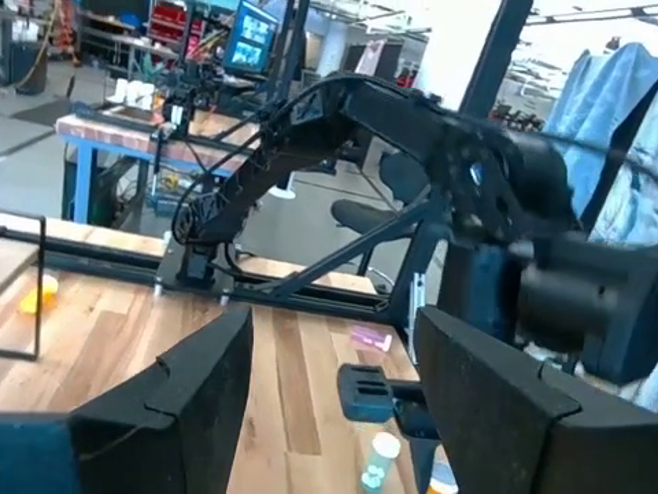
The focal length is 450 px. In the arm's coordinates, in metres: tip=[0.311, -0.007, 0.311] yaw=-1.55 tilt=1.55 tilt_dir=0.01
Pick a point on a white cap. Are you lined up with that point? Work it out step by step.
White cap: pixel (385, 443)
Where the gripper would land if lowered vertically: below the image
Offset right in the image: about 0.144 m
Offset up in the image: about 0.254 m
Image right, in the arm's axes = (cos(yaw), sin(yaw)) = (cos(-1.55), sin(-1.55)) = (0.021, -1.000)
Image up, in the arm's axes = (-sin(yaw), cos(yaw)) = (1.000, 0.021)
Move = offset right * image right + offset up * image up = 0.144 * (0.021, -1.000) + 0.254 * (1.000, 0.021) = (0.257, -0.139) m
New position = tip + move = (0.311, -0.007) + (0.257, -0.139) = (0.568, -0.146) m
Length of the move = sqrt(0.257^2 + (-0.139)^2) = 0.292 m
Lined up (within 0.02 m)? 0.292 >= 0.02, so no
